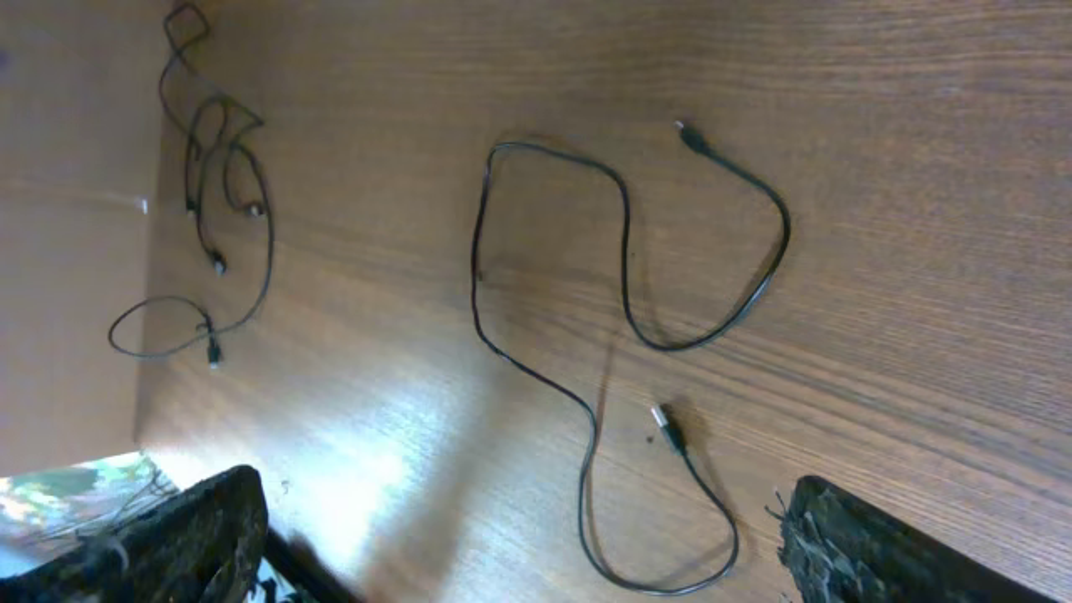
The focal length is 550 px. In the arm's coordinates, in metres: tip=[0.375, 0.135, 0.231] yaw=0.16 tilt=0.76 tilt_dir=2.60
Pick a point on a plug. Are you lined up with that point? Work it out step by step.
Plug: at (664, 419)
Spot straight below the gripper: (797, 378)
Error right in the picture ≈ -0.075 m
Error up in the picture ≈ -0.029 m
Picture right, in the arm's axes = (cos(yaw), sin(yaw)) = (cos(0.16), sin(0.16)) = (0.987, 0.159)
Picture up, in the arm's axes = (-sin(yaw), cos(yaw)) = (-0.159, 0.987)
Move = error right × picture right + error up × picture up = -0.075 × (0.987, 0.159) + (-0.029) × (-0.159, 0.987) = (-0.069, -0.041) m
New position = tip + move = (0.375, 0.135) + (-0.069, -0.041) = (0.306, 0.094) m
Distance to move = √((-0.069)² + (-0.041)²) = 0.080 m
Lined up (within 0.02 m)? 0.080 ≥ 0.02, so no
